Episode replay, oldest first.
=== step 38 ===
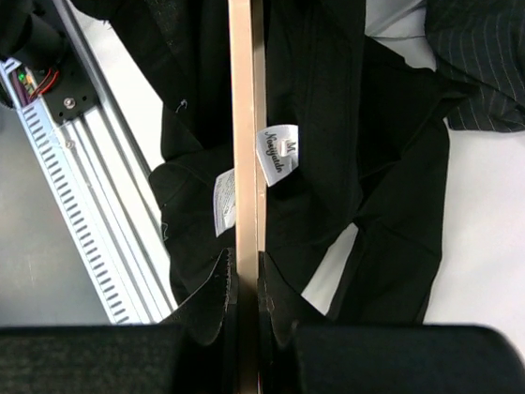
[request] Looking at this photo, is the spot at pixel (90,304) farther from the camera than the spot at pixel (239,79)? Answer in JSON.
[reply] {"estimate": true}
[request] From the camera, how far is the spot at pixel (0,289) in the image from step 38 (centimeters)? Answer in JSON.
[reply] {"estimate_cm": 49.8}
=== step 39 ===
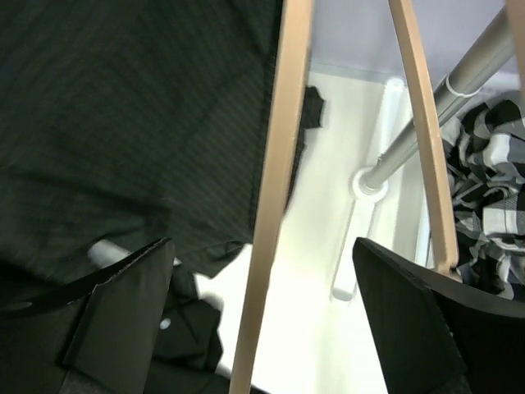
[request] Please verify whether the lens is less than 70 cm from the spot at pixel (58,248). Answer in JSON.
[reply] {"estimate": true}
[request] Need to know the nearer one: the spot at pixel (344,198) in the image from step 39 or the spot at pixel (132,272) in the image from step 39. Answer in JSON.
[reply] {"estimate": "spot at pixel (132,272) in the image from step 39"}
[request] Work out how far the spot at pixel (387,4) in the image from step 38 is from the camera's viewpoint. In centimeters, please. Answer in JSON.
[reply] {"estimate_cm": 39.0}
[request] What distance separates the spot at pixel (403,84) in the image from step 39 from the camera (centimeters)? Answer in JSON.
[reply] {"estimate_cm": 53.0}
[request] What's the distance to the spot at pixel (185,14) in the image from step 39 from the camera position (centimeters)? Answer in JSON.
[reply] {"estimate_cm": 29.4}
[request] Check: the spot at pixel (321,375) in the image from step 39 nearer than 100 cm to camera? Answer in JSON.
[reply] {"estimate": true}
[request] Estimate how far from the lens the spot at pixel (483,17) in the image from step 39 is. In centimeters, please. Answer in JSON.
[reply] {"estimate_cm": 40.6}
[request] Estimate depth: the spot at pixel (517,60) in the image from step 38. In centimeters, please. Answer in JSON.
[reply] {"estimate_cm": 37.5}
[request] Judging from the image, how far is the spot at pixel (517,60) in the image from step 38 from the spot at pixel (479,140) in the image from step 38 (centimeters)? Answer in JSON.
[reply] {"estimate_cm": 8.3}
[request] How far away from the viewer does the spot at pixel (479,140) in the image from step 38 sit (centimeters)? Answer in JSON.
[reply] {"estimate_cm": 40.4}
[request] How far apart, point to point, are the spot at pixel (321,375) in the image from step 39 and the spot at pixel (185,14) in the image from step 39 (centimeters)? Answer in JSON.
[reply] {"estimate_cm": 48.9}
